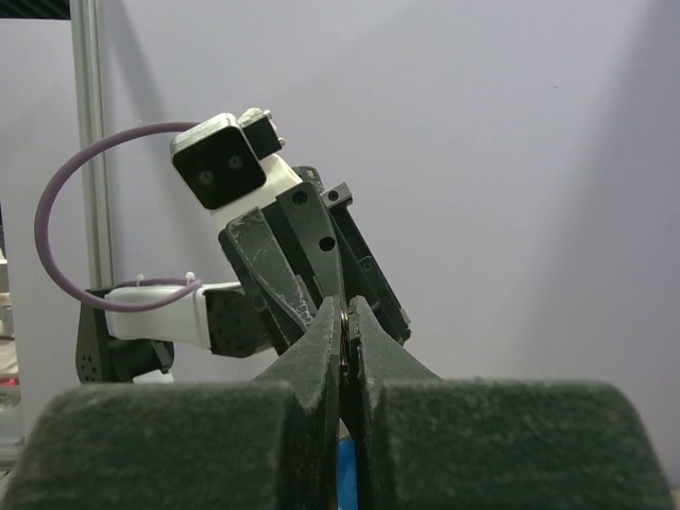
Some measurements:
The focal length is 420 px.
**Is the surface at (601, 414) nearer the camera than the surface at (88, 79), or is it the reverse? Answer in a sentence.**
Looking at the surface at (601, 414) and the surface at (88, 79), what sits nearer the lens is the surface at (601, 414).

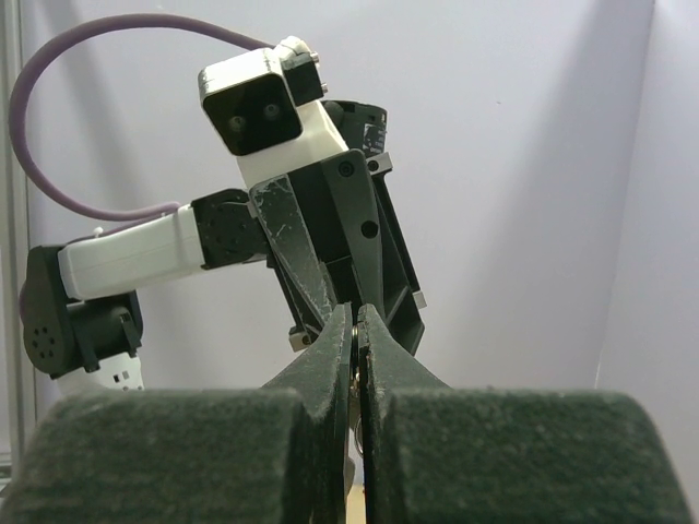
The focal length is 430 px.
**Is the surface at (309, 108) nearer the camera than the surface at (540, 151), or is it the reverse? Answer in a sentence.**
Looking at the surface at (309, 108) and the surface at (540, 151), what sits nearer the lens is the surface at (309, 108).

